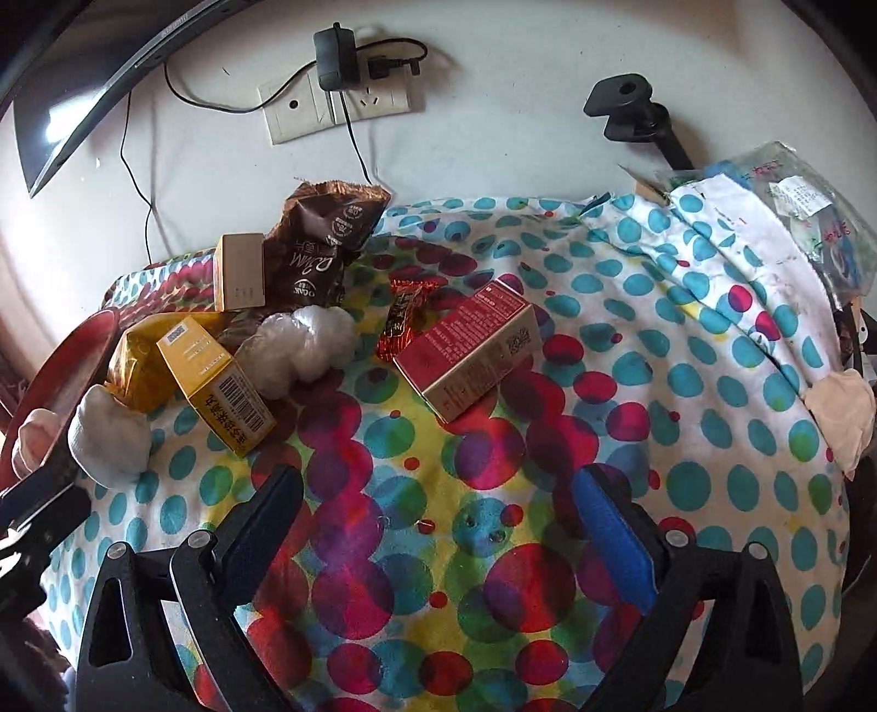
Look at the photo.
crumpled white wad position in the image = (302, 345)
the red box long side = 6.2 cm
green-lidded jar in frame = NO
